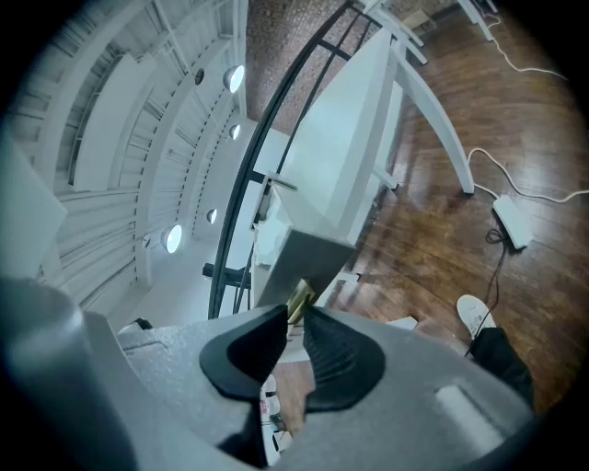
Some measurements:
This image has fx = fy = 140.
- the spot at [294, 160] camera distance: 43.1cm.
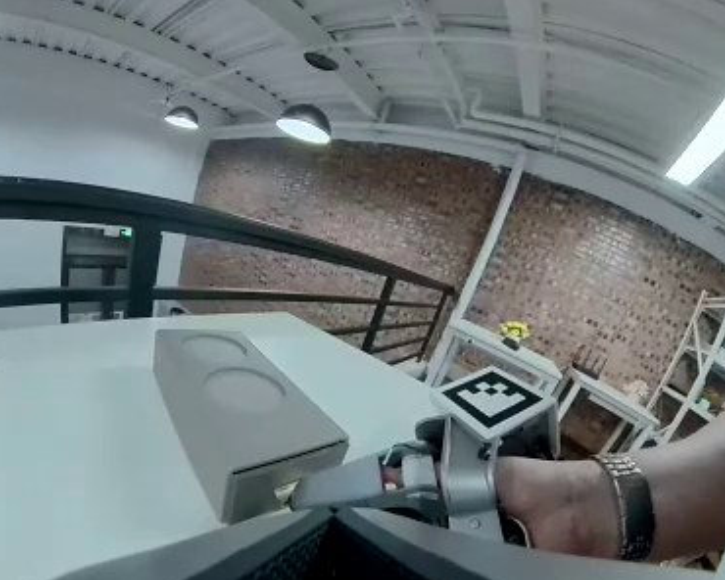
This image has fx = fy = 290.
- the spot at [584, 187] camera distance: 253.0cm.
